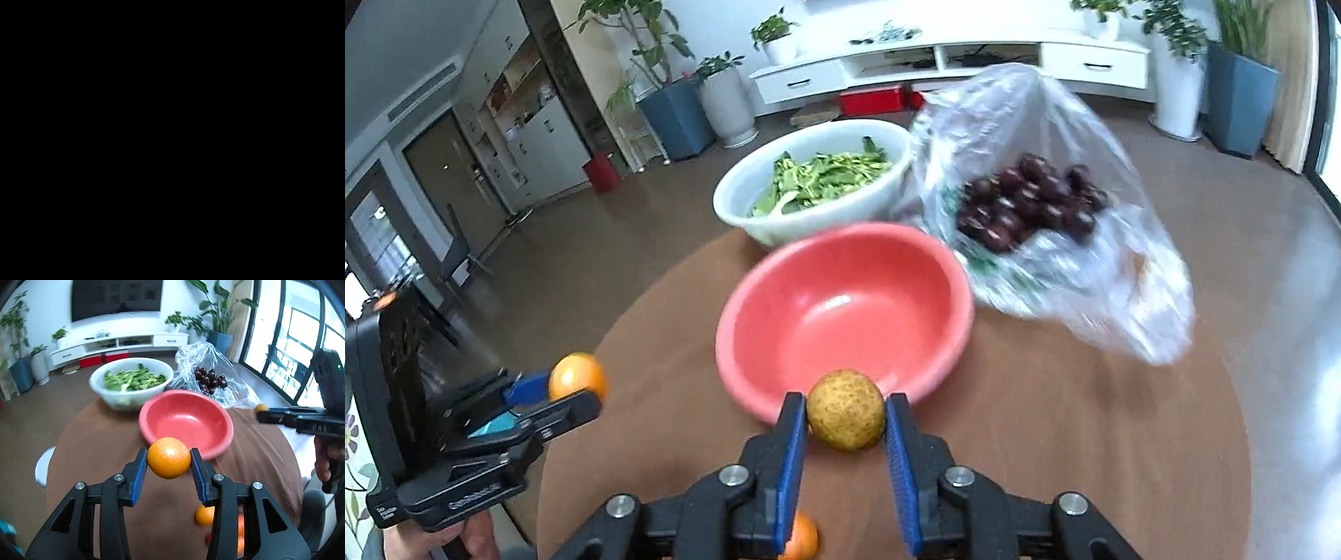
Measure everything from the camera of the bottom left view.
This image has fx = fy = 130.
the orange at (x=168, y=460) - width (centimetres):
3.6
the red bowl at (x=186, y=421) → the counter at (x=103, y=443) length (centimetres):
20.5
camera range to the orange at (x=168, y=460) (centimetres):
10.0
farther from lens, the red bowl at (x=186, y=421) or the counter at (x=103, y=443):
red bowl
